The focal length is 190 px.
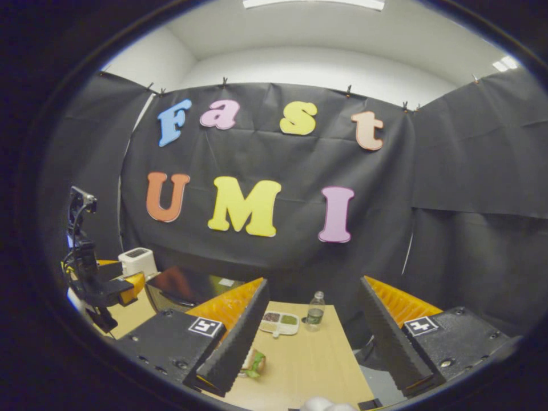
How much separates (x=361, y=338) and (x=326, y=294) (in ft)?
1.788

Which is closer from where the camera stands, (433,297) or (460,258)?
(460,258)

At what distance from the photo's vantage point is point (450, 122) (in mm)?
472

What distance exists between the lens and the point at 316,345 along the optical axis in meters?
0.465

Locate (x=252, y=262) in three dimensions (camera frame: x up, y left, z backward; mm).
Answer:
(-315, 118, -867)

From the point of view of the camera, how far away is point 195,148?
0.895 metres

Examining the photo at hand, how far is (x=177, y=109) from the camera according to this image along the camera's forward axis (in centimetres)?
90.5

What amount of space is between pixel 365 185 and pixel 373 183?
0.051 meters

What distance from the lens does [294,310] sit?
730mm

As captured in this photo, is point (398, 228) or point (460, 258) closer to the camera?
point (460, 258)

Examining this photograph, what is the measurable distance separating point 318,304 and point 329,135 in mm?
891

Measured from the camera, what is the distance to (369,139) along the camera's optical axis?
2.701ft

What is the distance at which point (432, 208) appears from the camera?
0.610 metres

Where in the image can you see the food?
[254, 364]

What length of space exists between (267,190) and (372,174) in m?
0.529

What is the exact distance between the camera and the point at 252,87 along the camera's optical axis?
2.967 ft

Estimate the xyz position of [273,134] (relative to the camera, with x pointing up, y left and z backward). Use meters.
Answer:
(0.415, 0.018, -0.885)

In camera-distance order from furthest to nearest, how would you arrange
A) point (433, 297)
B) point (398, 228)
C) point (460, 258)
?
point (398, 228) → point (433, 297) → point (460, 258)
